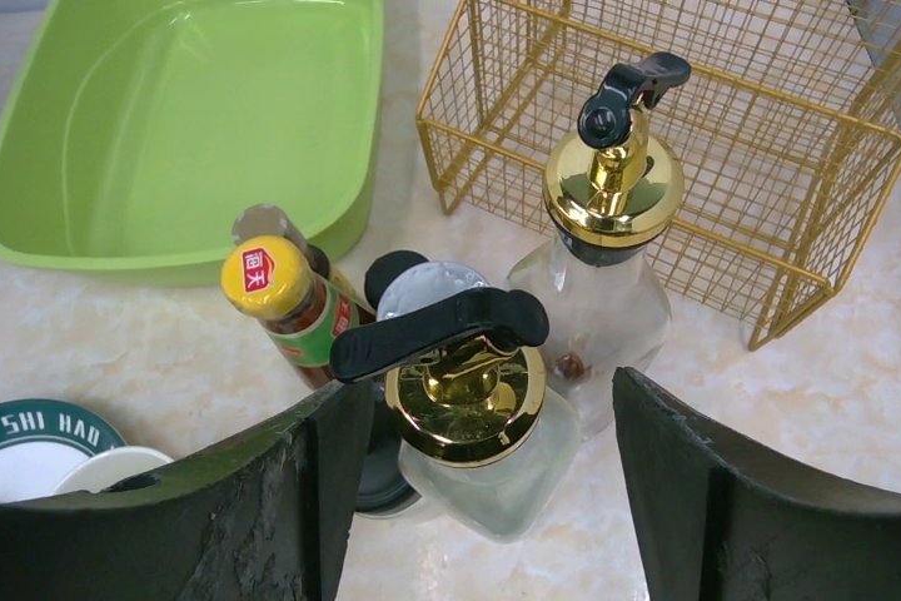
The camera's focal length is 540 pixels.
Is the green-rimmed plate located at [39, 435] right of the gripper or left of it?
Left.
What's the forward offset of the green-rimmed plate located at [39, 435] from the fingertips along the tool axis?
3.6in.
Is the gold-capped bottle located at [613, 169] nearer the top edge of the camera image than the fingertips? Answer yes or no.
Yes.
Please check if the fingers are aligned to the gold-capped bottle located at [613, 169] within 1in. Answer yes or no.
No.
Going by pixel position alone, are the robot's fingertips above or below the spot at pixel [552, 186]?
Below.
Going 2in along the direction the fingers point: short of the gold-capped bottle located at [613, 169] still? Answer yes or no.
No.
